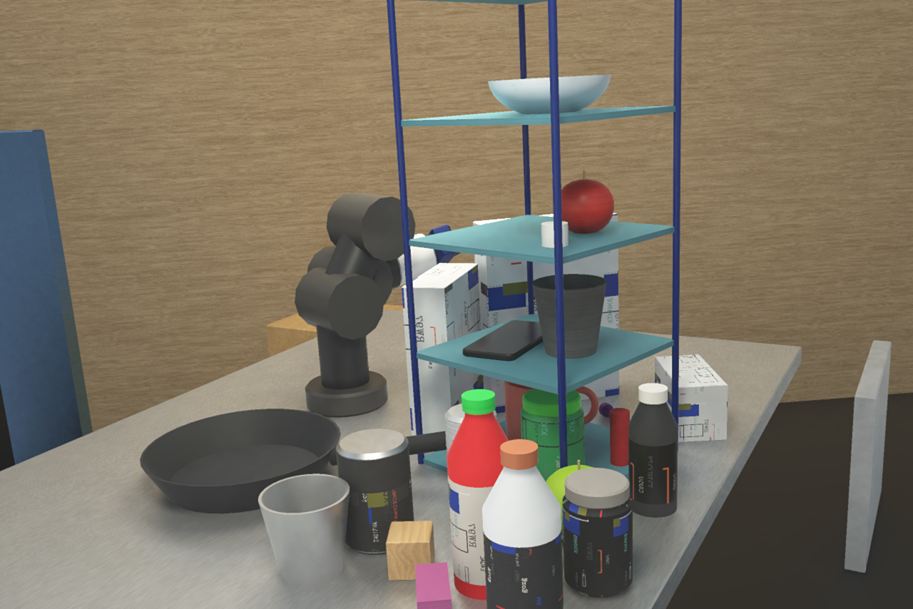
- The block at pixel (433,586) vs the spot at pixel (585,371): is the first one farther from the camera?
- No
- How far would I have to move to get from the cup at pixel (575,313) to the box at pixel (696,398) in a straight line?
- 9.2 in
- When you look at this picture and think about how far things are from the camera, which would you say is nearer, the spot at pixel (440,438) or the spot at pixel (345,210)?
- The spot at pixel (440,438)
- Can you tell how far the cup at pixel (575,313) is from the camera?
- 38.9 in
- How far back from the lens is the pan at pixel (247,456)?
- 44.9 in
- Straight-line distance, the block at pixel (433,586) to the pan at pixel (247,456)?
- 17.8 in
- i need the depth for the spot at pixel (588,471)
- 32.0 in
